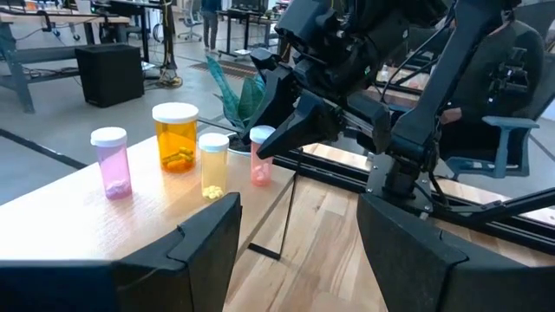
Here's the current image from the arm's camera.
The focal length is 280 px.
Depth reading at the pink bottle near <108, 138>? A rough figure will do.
9 inches
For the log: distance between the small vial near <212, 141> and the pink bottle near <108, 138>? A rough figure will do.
3 inches
